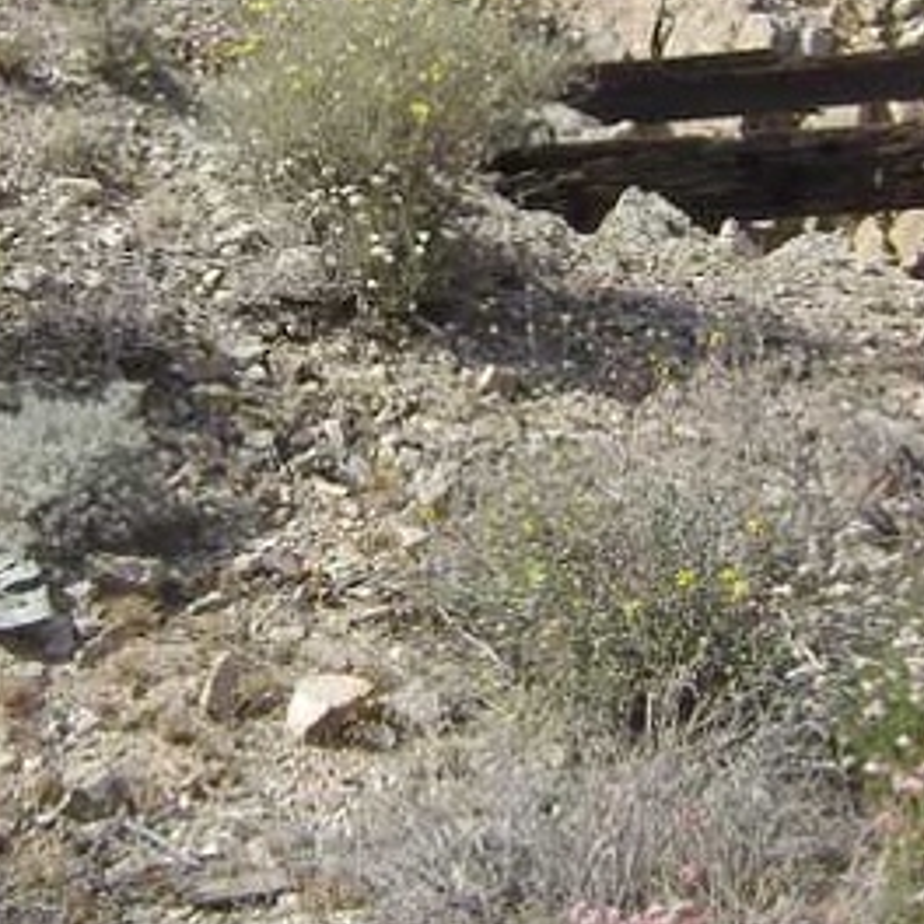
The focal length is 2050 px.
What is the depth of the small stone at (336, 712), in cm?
390.0
